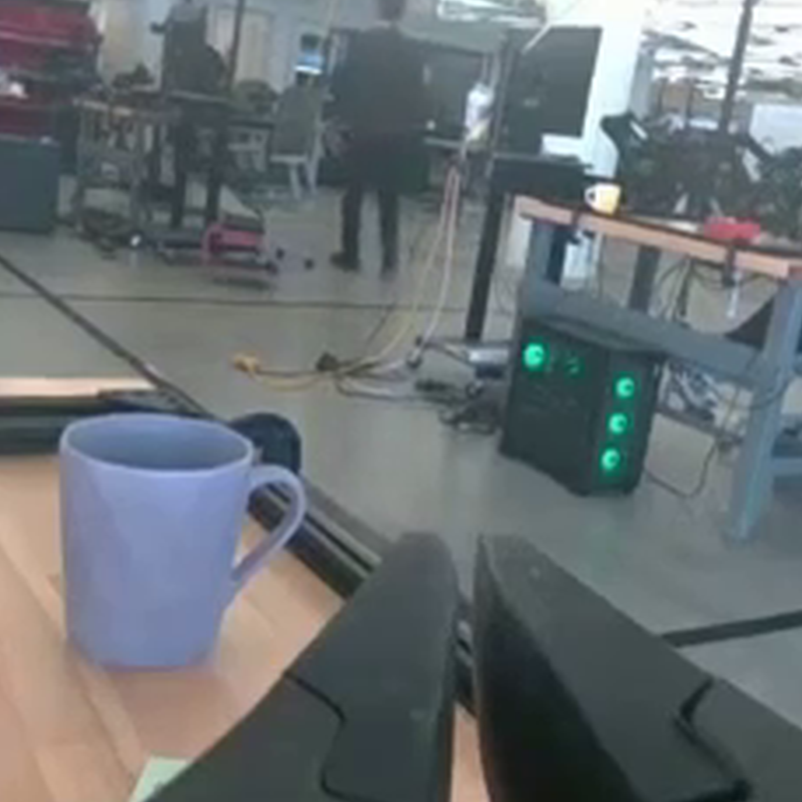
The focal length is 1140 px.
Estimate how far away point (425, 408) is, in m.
4.505
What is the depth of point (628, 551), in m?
3.363
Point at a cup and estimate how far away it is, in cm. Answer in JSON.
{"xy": [155, 551], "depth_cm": 50.0}
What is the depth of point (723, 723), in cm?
6.9
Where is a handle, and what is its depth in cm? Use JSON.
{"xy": [271, 478], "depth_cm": 54.9}
